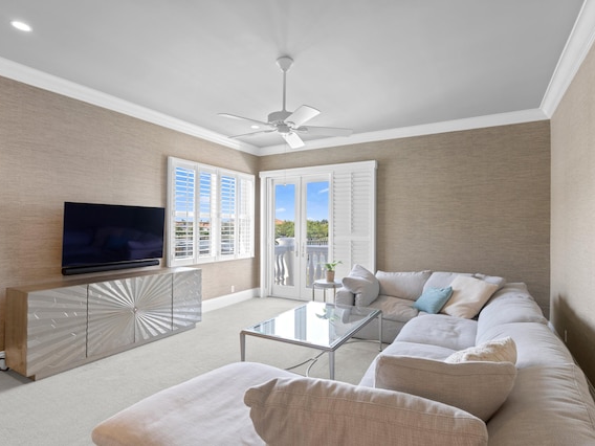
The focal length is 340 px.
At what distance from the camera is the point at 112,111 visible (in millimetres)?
3965

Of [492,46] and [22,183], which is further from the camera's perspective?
[22,183]

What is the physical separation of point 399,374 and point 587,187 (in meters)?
2.47

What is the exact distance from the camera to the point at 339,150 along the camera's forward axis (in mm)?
5486

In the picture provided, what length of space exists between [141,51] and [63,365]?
9.20ft

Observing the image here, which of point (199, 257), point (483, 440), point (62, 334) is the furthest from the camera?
point (199, 257)

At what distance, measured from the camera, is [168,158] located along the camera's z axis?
4.57 m

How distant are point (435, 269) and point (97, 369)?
407 centimetres

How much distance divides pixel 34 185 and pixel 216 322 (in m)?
2.54

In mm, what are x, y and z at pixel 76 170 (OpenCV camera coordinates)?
(-2319, -557, 3634)

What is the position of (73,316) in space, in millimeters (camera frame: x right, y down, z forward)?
(-2019, 847, 3120)

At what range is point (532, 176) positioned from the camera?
4124 mm

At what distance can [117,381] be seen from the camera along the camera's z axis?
289 centimetres

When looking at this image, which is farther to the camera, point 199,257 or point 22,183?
point 199,257

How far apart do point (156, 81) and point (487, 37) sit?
298 cm

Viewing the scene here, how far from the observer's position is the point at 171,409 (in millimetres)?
1392

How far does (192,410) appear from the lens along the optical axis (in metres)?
1.39

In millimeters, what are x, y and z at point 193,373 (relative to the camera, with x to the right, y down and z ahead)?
(-924, 1335, 3050)

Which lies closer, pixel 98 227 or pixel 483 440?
pixel 483 440

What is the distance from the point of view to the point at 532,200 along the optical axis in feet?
13.5

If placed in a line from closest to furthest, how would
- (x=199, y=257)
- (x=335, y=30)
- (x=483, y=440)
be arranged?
(x=483, y=440) → (x=335, y=30) → (x=199, y=257)

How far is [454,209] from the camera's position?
180 inches

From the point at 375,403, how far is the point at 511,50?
3072 mm
